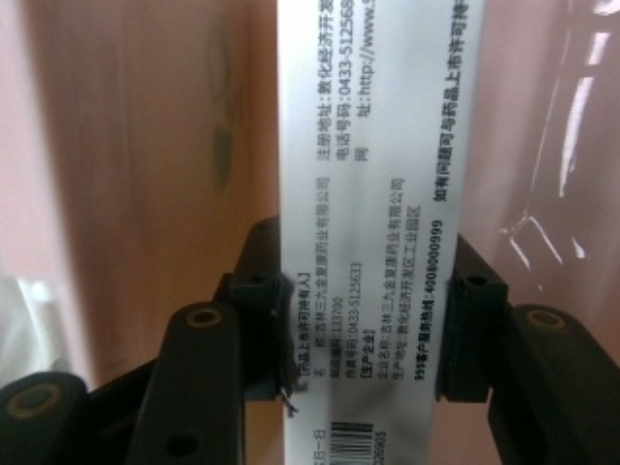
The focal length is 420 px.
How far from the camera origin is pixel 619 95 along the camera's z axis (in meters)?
0.152

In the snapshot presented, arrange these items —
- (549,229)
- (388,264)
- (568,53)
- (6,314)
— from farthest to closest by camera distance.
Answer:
(6,314), (549,229), (568,53), (388,264)

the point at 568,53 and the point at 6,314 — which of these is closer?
the point at 568,53

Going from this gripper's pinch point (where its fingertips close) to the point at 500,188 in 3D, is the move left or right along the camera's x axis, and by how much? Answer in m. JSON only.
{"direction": "right", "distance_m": 0.069}

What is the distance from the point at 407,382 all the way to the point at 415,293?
0.019 metres

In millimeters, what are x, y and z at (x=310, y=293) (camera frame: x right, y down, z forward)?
(0, 11, 77)

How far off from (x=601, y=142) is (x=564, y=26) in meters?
0.045

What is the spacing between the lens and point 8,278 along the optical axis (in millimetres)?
199

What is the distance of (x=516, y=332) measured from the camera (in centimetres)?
6.9

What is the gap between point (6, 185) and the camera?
0.173 m

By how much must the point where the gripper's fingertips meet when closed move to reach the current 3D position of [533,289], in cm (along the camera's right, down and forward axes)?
(9.0, 1.9, 7.2)

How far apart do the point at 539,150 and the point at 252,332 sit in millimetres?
140

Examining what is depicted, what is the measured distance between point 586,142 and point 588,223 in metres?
0.034

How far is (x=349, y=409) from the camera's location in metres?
0.085

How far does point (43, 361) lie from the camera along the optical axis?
234 mm

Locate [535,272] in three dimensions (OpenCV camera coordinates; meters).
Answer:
(0.097, 0.017, 0.181)

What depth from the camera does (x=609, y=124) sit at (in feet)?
0.511

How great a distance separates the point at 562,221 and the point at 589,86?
0.173 feet

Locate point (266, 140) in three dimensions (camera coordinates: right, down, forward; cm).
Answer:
(-1.8, -3.8, 17.3)

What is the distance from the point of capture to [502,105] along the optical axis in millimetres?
158

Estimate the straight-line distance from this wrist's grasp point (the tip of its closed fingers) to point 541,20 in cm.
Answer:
11.3

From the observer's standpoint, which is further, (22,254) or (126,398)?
(22,254)

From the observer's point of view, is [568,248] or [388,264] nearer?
[388,264]

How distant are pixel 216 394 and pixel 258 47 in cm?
13.9

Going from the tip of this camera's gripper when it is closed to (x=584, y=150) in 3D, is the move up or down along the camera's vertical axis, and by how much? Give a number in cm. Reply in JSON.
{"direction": "up", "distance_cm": 3.8}

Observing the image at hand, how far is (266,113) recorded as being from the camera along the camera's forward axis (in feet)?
0.555

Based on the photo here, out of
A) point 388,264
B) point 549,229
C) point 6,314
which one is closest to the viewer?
point 388,264
